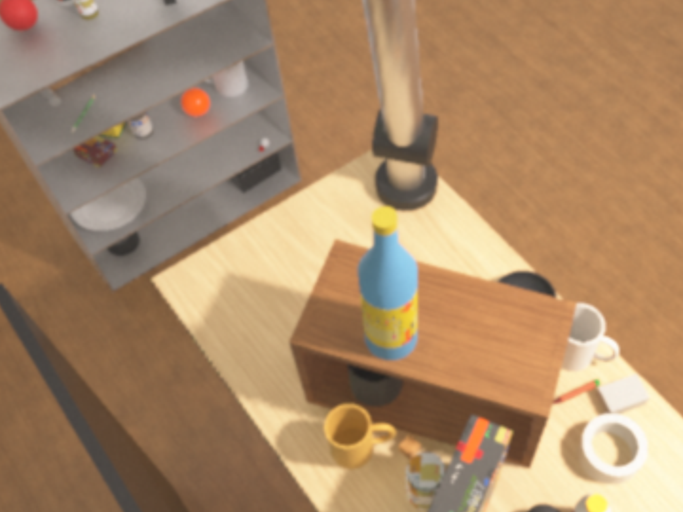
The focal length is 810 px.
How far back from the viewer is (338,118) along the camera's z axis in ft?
9.474

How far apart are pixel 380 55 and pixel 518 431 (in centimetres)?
63.5

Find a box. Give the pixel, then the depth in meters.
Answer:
[465,492], 1.061 meters

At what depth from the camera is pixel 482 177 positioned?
270.1 centimetres

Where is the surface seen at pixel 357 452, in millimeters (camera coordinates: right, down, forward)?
(26, 304, 1253)

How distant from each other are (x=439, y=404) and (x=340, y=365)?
0.603 feet

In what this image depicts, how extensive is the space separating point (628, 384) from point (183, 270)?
828 mm

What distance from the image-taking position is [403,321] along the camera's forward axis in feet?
3.535

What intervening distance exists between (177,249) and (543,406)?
172.6 cm

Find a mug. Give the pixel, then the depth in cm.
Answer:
(585, 332), 138.4 cm

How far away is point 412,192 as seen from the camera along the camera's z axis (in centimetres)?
156.6

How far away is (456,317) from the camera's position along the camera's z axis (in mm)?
1197

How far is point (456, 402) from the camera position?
1344 millimetres

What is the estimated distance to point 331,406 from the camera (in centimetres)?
136.3

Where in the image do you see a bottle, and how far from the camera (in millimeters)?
(387, 291), 1008 millimeters

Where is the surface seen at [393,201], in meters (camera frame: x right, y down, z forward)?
(0.102, -0.103, 1.565)

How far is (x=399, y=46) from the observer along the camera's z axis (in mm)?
1180
